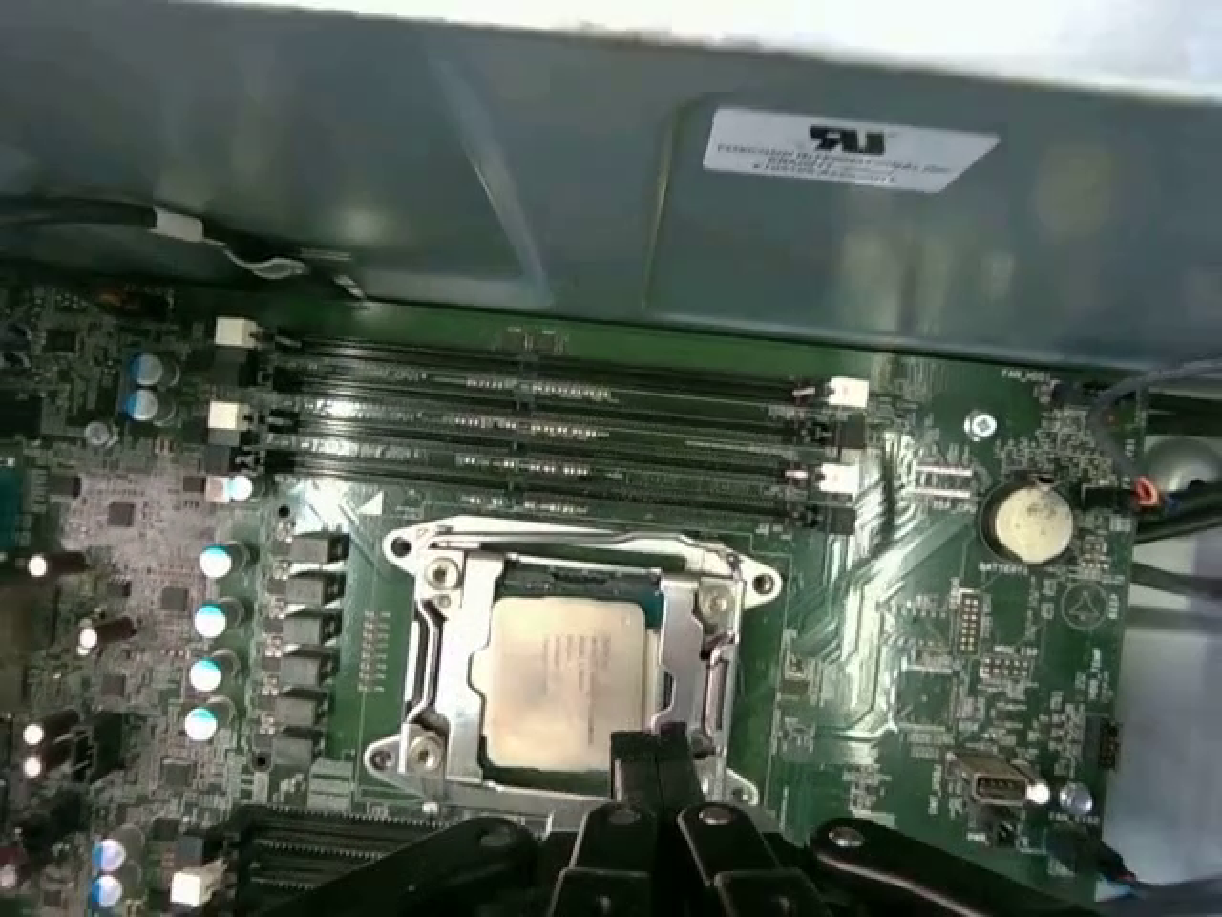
Query: Suppose the camera sits at the origin with axes x right, y down, z forward. Where, in inches, is the coin battery?
Result: [4.1, 0.5, 7.5]
